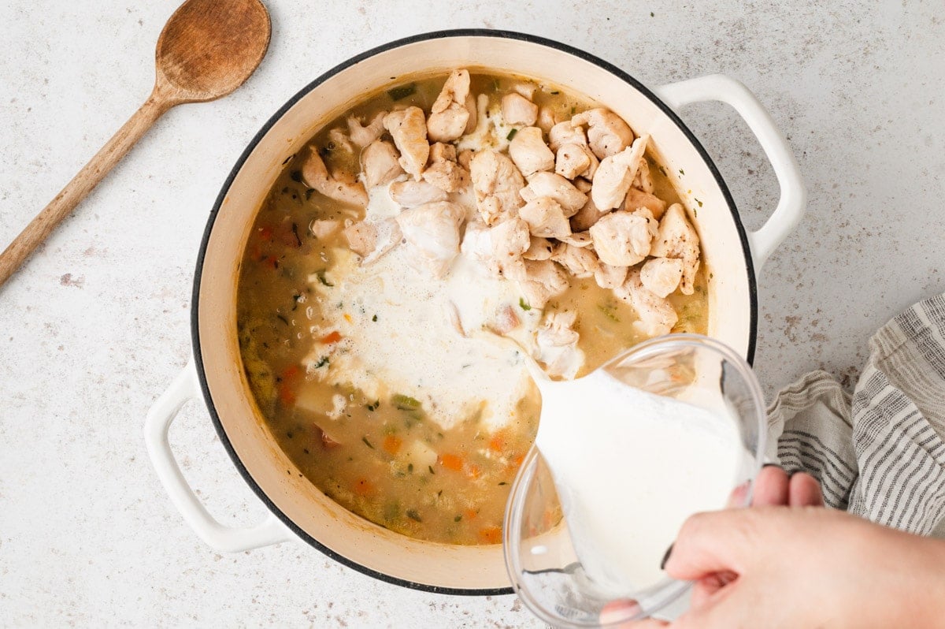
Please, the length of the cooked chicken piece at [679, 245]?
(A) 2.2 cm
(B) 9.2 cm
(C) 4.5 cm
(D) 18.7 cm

(C) 4.5 cm

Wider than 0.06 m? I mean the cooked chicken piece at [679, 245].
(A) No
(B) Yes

(A) No

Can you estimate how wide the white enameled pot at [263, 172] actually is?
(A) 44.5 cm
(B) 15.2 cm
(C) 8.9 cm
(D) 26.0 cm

(D) 26.0 cm

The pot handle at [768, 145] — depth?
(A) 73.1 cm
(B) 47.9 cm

(B) 47.9 cm

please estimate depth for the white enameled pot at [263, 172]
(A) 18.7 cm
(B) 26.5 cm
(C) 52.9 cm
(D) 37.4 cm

(C) 52.9 cm

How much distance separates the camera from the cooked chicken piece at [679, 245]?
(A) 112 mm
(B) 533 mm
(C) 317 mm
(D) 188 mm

(B) 533 mm

